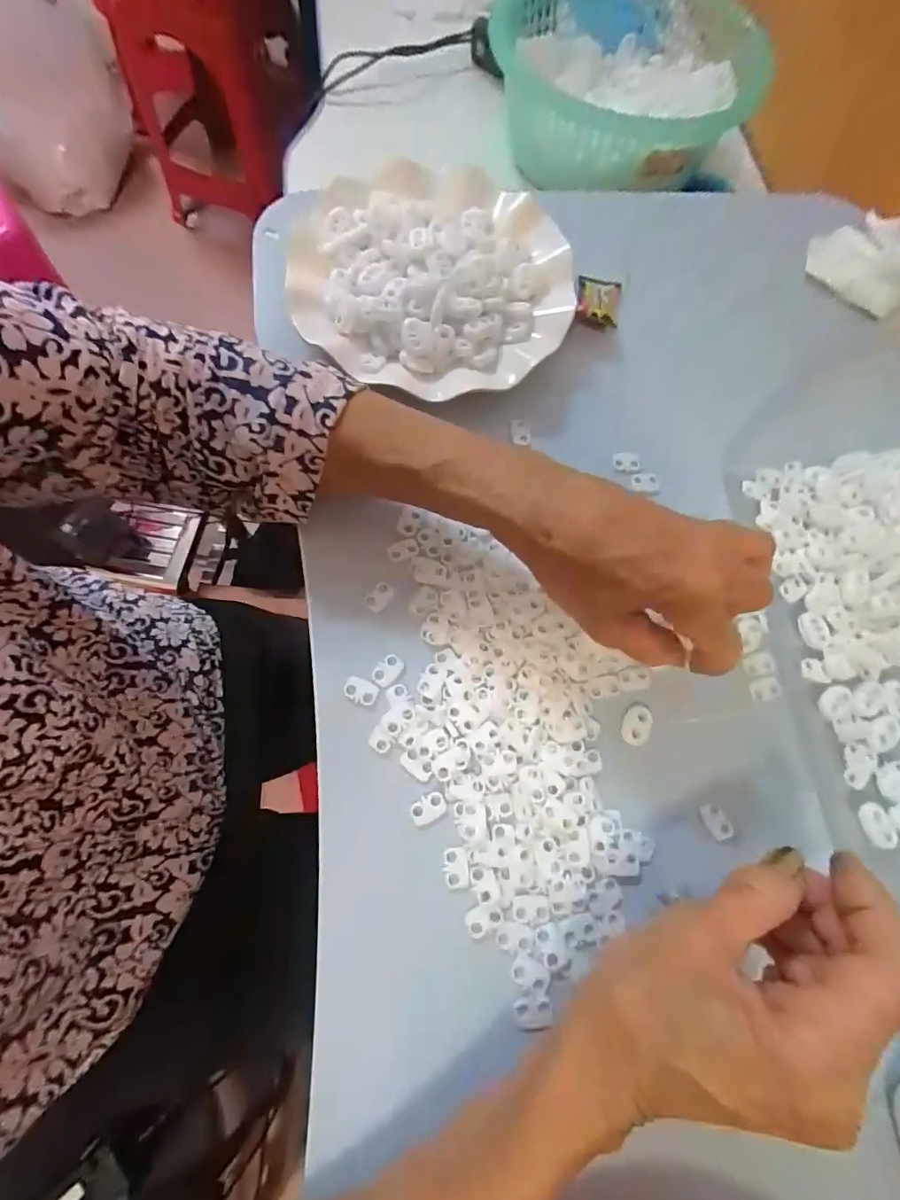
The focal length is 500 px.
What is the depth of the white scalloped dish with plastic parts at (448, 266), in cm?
33.5
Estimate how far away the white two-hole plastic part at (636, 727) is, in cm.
27.8
